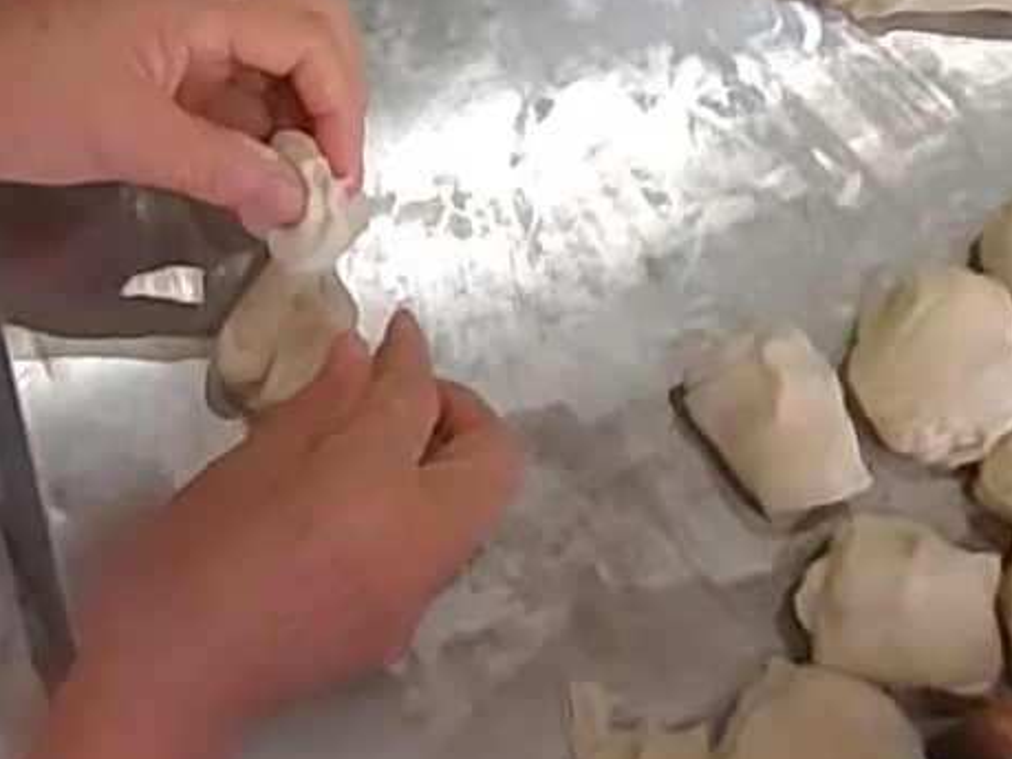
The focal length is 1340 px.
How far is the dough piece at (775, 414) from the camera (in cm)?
43.9
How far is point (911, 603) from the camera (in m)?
0.41
